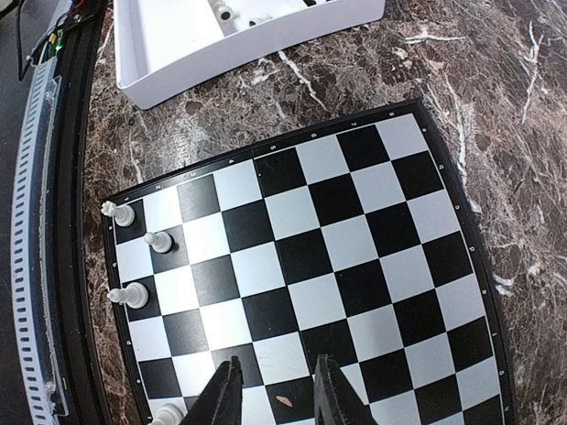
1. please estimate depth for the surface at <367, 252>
About 8.0 inches
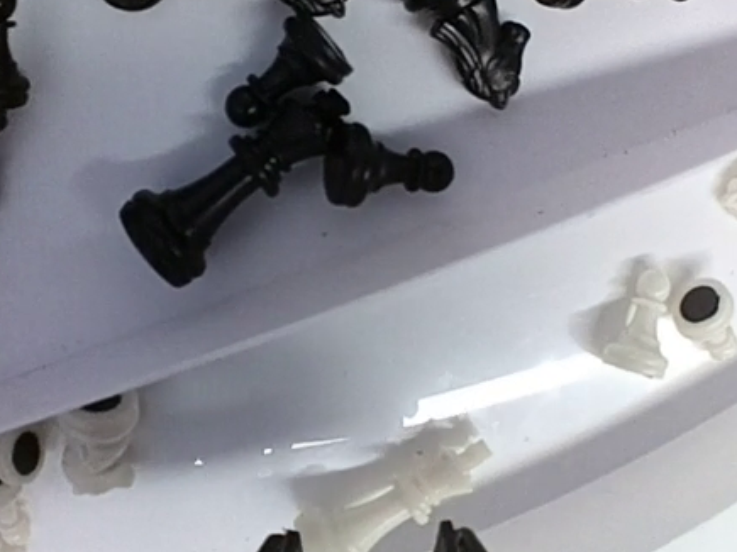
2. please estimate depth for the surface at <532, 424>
About 5.2 inches
